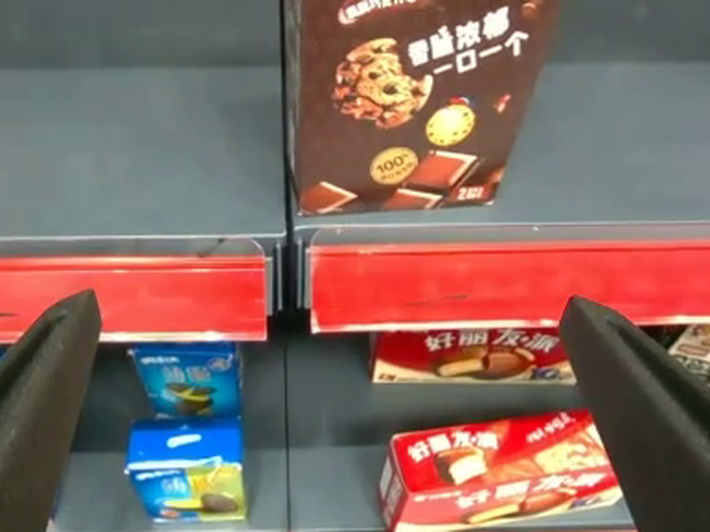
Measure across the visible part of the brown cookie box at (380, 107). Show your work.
True span ≈ 9.3 cm
Edges: (289, 107), (525, 107)
Apparent span = 525 - 289 = 236 px
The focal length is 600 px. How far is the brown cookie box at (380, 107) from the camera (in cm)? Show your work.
Depth = focal length * true span / apparent span = 600 * 9.3 / 236 = 23.6 cm
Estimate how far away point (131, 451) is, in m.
0.51
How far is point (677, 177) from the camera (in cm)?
28.6
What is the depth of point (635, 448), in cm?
9.8
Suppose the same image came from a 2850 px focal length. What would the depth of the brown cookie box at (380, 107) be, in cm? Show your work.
Depth = focal length * true span / apparent span = 2850 * 9.3 / 236 = 112.3 cm
